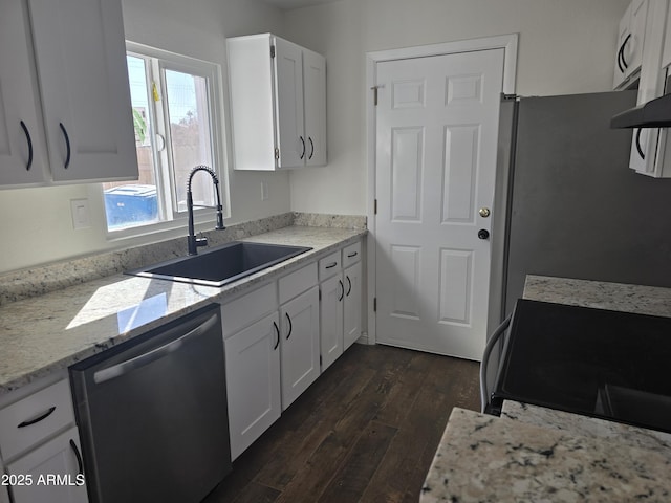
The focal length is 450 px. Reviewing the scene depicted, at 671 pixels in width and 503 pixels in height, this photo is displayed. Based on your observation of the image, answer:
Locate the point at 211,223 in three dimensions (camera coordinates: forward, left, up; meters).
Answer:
(2.73, 0.75, 0.17)

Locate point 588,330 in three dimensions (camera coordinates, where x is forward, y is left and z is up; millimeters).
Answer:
(1307, -729, -228)

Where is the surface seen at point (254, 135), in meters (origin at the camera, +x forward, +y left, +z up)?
(2.80, 0.50, 0.71)

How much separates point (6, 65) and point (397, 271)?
99.5 inches

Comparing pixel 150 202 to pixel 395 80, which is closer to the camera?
pixel 150 202

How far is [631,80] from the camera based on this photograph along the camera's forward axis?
1994 millimetres

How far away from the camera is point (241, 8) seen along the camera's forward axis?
2.85m

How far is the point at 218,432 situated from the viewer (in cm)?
185

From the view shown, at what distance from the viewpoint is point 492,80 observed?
9.21 feet

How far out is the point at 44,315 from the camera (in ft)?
5.06

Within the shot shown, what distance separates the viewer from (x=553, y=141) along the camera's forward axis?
199cm

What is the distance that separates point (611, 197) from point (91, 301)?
214cm

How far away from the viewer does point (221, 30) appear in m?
2.69

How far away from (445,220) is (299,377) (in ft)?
4.72

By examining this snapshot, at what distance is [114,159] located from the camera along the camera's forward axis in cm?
170

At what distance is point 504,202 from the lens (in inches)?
83.9

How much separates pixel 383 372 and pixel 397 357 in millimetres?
256

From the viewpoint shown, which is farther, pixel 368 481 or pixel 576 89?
pixel 576 89

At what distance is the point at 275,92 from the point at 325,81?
2.27ft

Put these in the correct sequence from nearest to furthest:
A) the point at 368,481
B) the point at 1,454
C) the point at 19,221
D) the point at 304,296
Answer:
the point at 1,454, the point at 19,221, the point at 368,481, the point at 304,296

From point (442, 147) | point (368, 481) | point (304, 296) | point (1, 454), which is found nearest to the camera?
point (1, 454)

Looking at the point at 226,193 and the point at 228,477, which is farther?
the point at 226,193

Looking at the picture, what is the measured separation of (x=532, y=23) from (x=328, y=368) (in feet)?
8.11
